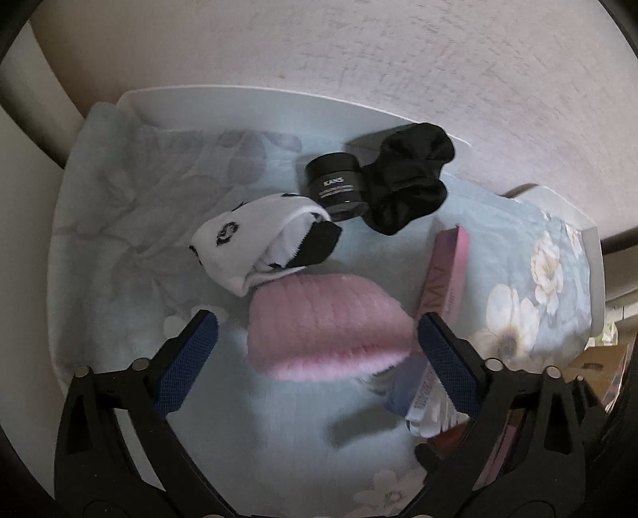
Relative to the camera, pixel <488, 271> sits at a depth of 17.2cm.
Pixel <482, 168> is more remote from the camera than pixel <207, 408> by 8.6cm.
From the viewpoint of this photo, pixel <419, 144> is 14.9cm away.
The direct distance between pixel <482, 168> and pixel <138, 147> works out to 31.9cm.
